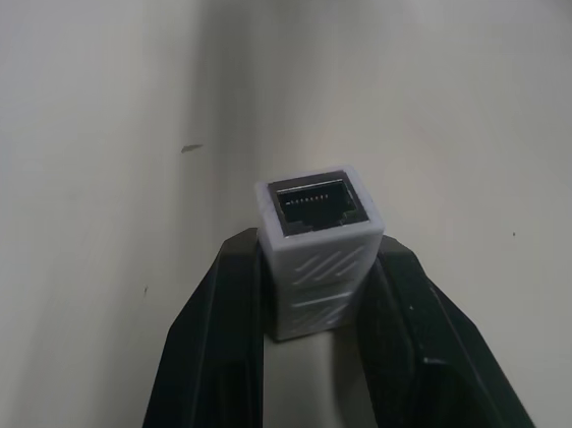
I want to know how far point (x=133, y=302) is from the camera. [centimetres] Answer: Depth: 10.0 cm.
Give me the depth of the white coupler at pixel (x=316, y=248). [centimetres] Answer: I'd say 7.1 cm.
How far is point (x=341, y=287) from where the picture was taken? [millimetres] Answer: Somewhere near 80 mm.
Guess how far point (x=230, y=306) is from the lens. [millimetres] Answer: 66 mm, roughly.
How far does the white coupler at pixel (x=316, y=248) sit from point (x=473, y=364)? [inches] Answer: roughly 1.2 in
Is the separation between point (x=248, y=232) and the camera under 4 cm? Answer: No.
